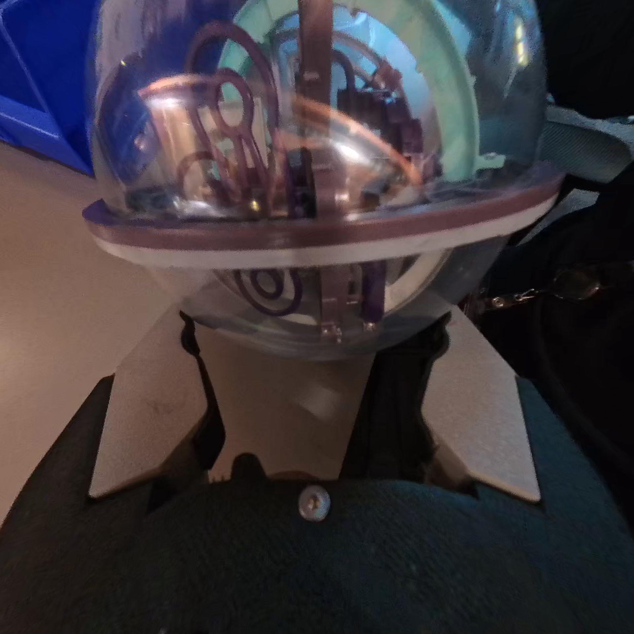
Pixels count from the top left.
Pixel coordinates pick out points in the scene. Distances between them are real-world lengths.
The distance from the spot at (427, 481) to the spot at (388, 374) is 0.106 m.
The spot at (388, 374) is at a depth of 0.176 m.
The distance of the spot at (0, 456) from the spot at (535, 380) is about 0.372 m.
